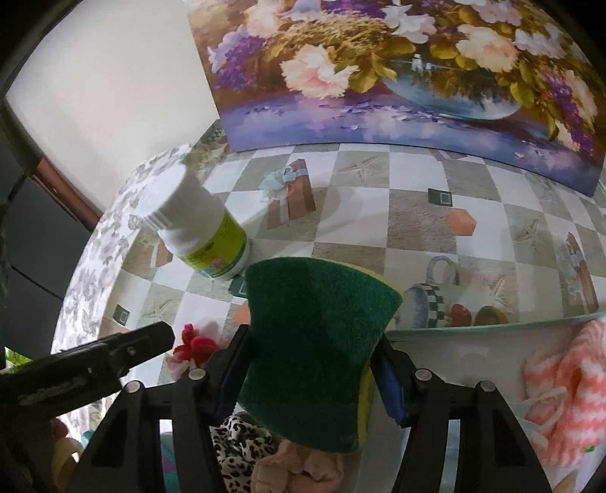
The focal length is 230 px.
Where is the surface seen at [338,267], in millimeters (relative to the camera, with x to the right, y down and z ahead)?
(12, 0, 89)

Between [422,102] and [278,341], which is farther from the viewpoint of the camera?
[422,102]

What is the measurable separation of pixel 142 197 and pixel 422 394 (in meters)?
0.20

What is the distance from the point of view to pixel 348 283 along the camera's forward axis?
3.46 inches

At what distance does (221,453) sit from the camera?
0.11 m

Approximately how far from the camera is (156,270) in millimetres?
240

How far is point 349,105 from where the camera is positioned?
0.720 ft

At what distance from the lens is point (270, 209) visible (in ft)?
0.78

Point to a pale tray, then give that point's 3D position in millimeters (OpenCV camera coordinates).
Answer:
(454, 330), at (90, 39, 118)

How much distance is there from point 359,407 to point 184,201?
15.5 centimetres

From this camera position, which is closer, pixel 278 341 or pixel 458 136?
pixel 278 341

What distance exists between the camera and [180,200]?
5.14 inches

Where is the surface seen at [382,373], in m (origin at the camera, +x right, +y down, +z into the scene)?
(0.031, 0.044, 0.085)

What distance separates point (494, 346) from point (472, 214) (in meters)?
0.12

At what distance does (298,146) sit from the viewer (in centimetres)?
28.1

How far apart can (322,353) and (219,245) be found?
12.0cm

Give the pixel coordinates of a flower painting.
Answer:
[397,68]

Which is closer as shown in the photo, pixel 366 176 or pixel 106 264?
pixel 366 176

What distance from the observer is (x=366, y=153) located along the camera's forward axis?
0.795ft
